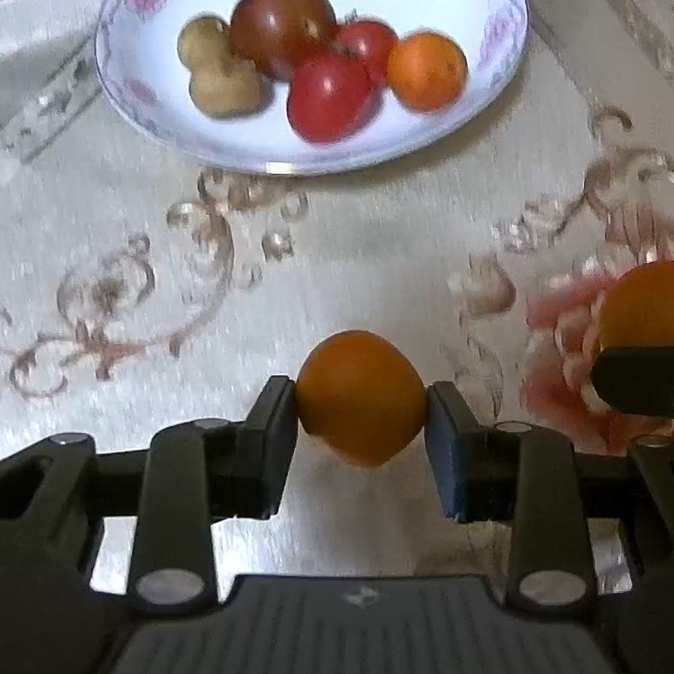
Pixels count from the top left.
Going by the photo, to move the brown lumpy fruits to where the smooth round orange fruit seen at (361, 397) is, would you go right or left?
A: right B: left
A
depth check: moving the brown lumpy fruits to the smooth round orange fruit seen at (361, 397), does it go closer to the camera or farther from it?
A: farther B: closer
B
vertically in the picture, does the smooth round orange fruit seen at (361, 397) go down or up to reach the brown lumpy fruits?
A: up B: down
A
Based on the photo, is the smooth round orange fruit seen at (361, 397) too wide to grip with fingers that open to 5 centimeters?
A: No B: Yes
A
